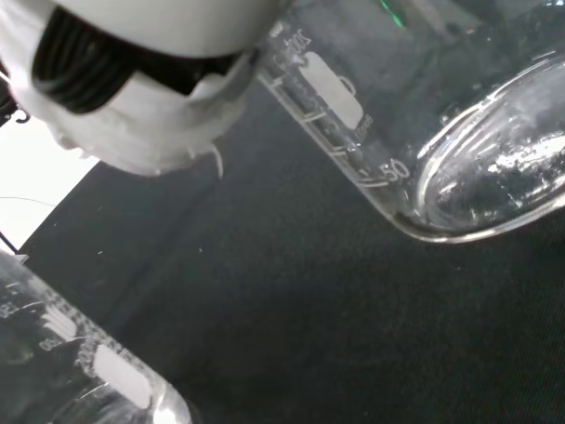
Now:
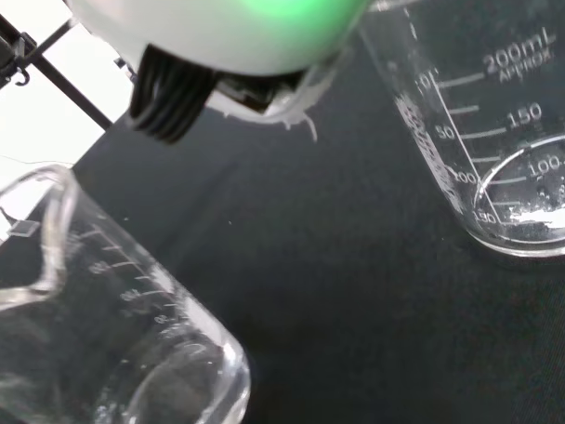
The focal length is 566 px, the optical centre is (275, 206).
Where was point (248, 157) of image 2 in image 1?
[227, 175]
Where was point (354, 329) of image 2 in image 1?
[324, 379]
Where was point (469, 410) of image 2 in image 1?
out of view
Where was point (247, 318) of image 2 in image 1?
[204, 366]
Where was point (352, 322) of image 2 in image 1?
[322, 368]
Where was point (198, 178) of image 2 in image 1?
[175, 202]
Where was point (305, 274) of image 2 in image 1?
[273, 308]
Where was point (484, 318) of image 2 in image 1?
[488, 360]
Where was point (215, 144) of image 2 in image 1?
[196, 164]
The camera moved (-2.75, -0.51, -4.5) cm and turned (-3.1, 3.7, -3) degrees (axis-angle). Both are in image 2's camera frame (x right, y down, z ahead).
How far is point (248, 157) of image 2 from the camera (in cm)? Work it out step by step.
Match in image 1: (227, 175)
Lens distortion: small
Corrected for the turn = (227, 175) rotated by (3.1, -3.7, 3) degrees = (192, 140)
Disparity in x = 192 - 248 = -56 px
Pixels from centre = 192 - 275 = -83 px
Depth = (focal length * move right - pixels from centre * move ahead) / disparity = (566 * (-2.75) - (-83) * (-4.5)) / (-56) = (-1556.5 - 373.5) / (-56) = -1930 / (-56) = 34.5 cm
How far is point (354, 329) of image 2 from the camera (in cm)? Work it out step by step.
Match in image 1: (324, 379)
Lens distortion: small
Corrected for the turn = (324, 379) rotated by (3.1, -3.7, 3) degrees = (279, 347)
Disparity in x = 279 - 354 = -75 px
Pixels from centre = 279 - 275 = 4 px
Depth = (focal length * move right - pixels from centre * move ahead) / disparity = (566 * (-2.75) - 4 * (-4.5)) / (-75) = (-1556.5 - (-18)) / (-75) = -1538.5 / (-75) = 20.5 cm
